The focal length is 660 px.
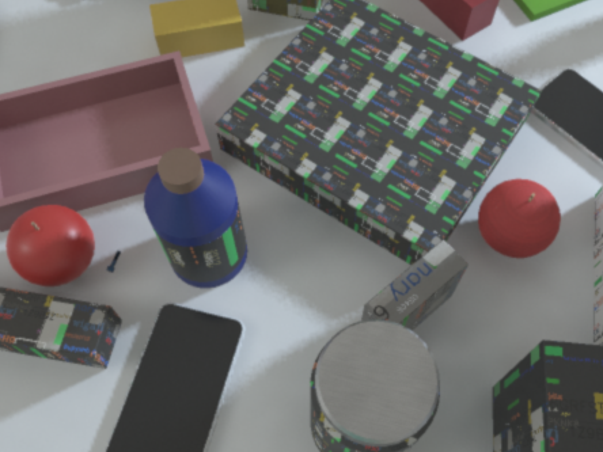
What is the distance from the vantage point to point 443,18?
2.302 ft

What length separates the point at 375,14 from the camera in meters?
0.66

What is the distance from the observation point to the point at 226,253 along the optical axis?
20.79 inches

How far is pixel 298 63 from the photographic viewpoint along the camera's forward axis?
2.063ft

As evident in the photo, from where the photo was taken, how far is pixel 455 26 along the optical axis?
2.267 feet

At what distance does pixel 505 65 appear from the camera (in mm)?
680

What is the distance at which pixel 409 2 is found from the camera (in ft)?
2.37
